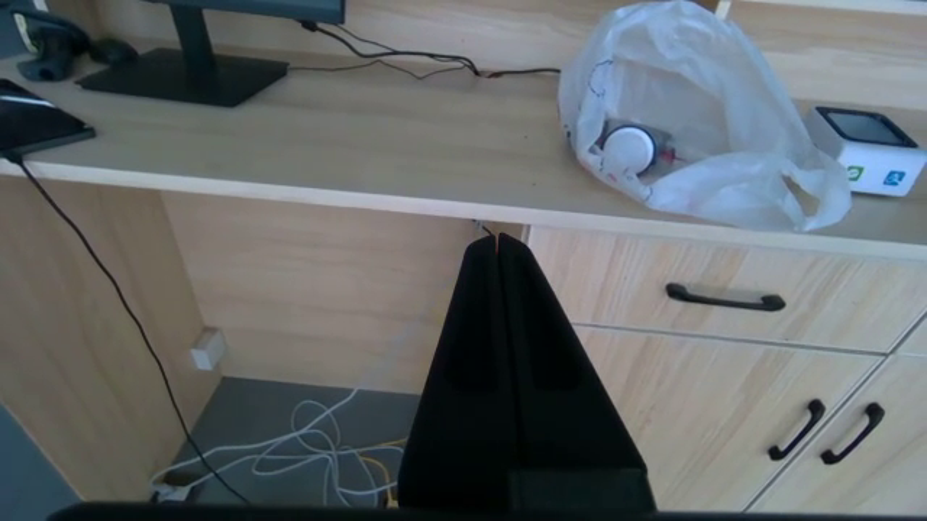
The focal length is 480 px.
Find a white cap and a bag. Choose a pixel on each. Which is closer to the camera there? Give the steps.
White cap: pixel (629, 149), depth ≈ 52.7 cm
Bag: pixel (671, 73), depth ≈ 64.9 cm
Depths: 52.7 < 64.9
Closer to the camera: white cap
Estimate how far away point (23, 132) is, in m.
0.501
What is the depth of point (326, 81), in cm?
73.4
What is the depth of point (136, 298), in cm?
101.1
